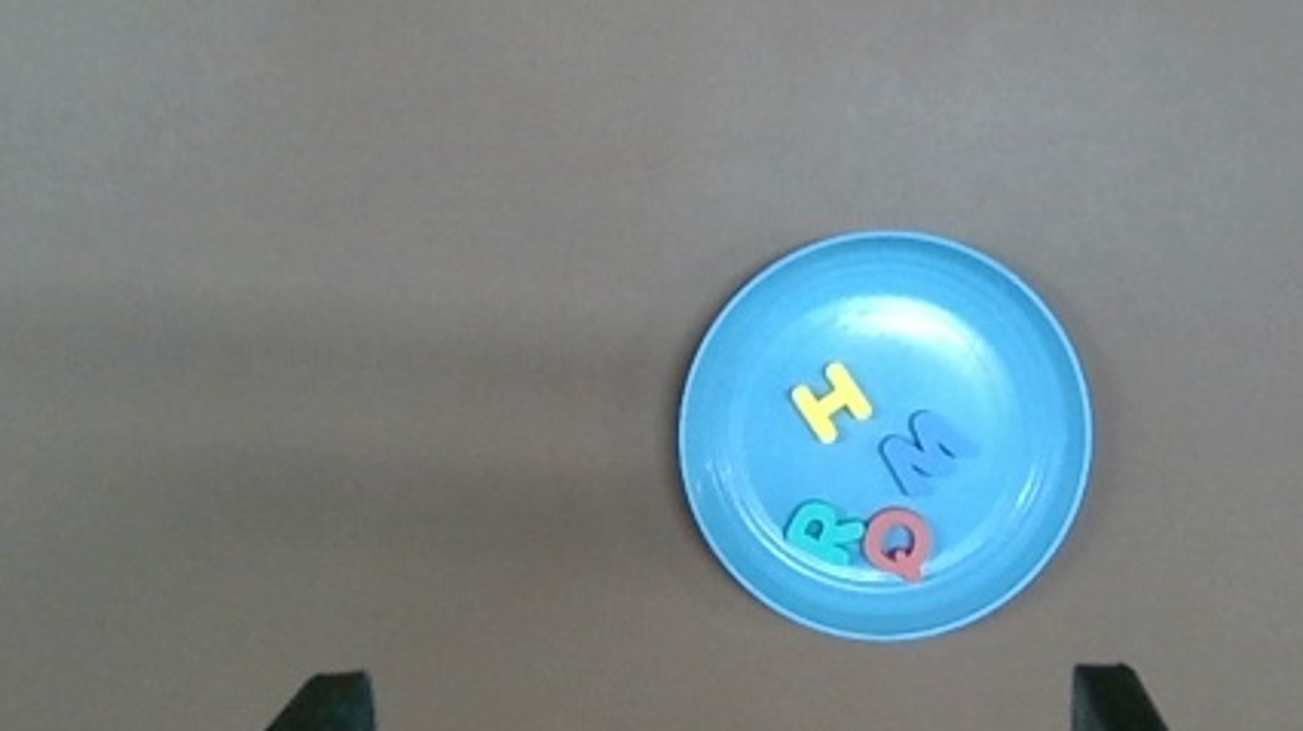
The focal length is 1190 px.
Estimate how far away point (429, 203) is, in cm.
58.7
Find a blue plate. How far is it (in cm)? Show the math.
Pixel: (882, 445)
Opposite edges: (680, 435), (1090, 435)
Size in the image = 1090 − 680 = 410 px
True size ≈ 19.7 cm
Depth = focal length × true size ÷ size in the image = 1190 × 19.7 ÷ 410 = 57.2 cm
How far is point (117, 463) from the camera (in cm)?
58.6
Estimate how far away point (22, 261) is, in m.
0.584
